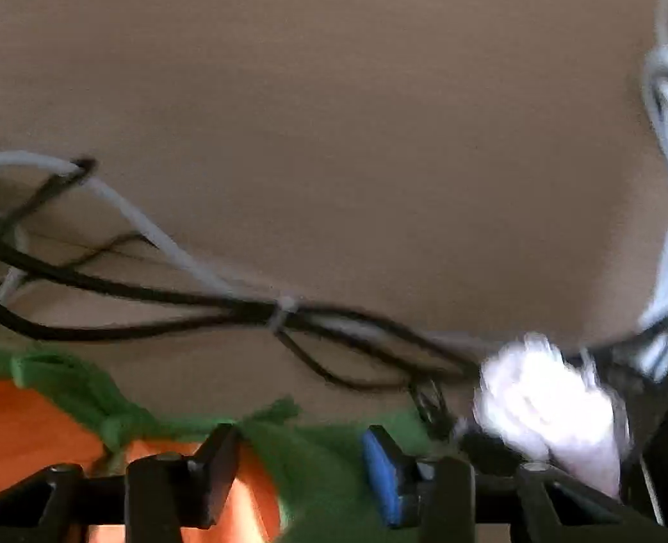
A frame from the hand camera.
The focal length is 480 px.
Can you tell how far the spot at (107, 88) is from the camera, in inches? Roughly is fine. 8
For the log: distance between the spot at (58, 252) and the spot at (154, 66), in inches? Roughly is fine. 5
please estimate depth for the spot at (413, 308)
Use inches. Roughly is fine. 10
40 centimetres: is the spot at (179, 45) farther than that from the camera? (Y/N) N
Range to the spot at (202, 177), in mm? 234
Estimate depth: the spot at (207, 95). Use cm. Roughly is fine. 21
